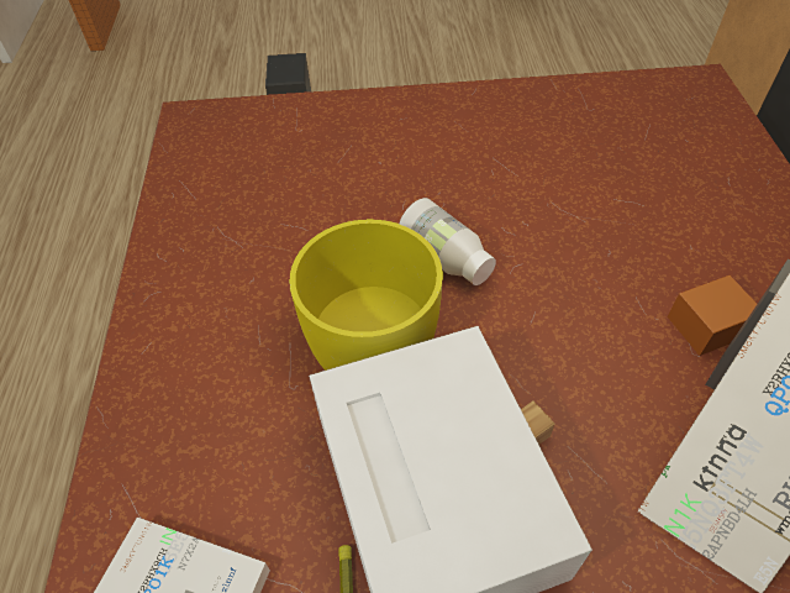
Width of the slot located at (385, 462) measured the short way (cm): 2.5 cm
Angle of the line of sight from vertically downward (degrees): 38°
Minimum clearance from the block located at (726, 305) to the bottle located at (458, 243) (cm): 15.6 cm
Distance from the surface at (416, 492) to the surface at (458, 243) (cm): 24.0 cm
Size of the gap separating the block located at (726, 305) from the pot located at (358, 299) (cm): 20.3 cm
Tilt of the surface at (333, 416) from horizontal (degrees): 0°
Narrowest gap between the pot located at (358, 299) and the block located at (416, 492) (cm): 0.5 cm
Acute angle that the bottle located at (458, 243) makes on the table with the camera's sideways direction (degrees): 49°
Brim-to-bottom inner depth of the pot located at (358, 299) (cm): 7.8 cm
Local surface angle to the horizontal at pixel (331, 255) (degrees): 88°
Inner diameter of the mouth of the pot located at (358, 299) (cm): 11.1 cm
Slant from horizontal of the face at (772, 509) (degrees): 44°
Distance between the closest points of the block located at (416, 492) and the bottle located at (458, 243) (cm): 8.1 cm
